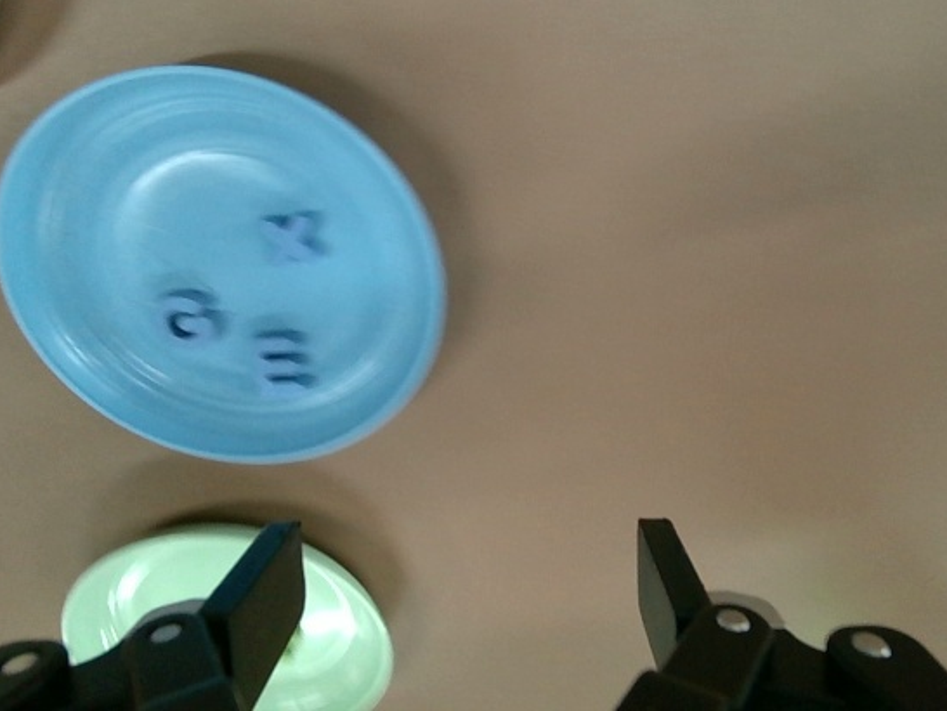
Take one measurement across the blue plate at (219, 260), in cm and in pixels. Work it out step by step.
Real size ≈ 19.7 cm
Opposite edges: (11, 159), (429, 368)
Apparent size = √((429 − 11)² + (368 − 159)²) = 467 px
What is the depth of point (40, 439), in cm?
37.3
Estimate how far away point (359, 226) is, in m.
0.316
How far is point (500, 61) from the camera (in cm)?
29.0
